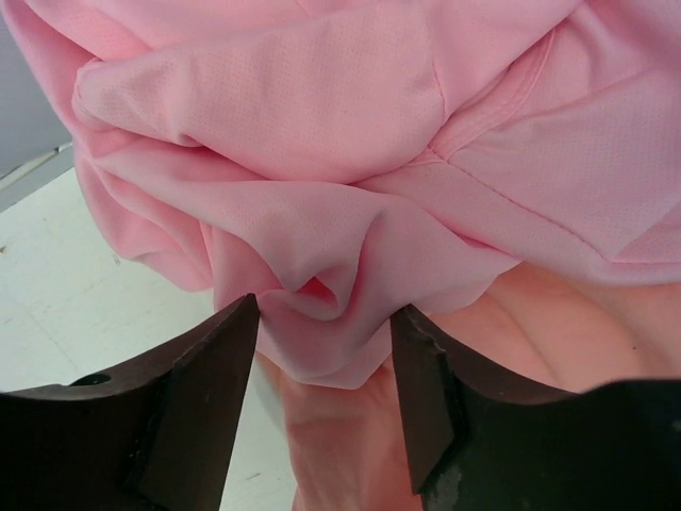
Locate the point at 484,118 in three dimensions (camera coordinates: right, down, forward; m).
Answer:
(0.049, -0.048, 0.141)

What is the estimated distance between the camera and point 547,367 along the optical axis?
0.552 ft

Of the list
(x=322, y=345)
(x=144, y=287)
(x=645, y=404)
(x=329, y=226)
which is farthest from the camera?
(x=144, y=287)

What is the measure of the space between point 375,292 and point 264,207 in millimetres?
46

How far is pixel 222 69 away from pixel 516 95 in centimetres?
9.6

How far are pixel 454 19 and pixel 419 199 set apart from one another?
57 millimetres

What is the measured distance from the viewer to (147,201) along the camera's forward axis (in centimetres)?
15.2

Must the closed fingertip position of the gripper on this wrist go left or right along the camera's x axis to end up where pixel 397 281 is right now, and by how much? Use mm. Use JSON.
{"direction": "right", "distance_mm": 25}

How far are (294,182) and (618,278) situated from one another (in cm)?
11.0

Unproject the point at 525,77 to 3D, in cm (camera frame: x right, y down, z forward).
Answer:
(6.2, -6.2, 13.9)

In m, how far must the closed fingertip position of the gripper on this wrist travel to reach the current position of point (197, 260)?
0.054

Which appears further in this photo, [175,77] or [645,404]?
[175,77]

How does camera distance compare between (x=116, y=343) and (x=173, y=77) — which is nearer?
(x=173, y=77)

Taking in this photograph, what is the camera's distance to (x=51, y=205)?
272 millimetres

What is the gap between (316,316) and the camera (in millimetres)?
147

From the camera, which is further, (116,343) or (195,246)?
(116,343)

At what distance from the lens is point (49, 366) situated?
0.275 meters

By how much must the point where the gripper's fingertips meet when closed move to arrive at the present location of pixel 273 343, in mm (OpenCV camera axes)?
(-18, 13, 3)

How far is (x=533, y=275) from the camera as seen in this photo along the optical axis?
0.537 feet

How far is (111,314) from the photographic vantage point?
0.888ft

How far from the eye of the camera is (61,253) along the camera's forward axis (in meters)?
0.272

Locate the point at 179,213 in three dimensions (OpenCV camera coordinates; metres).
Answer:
(-0.060, -0.018, 0.154)

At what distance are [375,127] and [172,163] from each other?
0.229 ft

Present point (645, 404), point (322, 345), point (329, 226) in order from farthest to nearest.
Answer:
point (322, 345) > point (329, 226) > point (645, 404)

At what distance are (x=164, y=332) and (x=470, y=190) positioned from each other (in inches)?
8.42

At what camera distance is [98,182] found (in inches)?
6.27

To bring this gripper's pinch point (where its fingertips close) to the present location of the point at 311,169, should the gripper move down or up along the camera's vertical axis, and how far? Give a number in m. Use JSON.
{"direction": "up", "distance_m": 0.047}
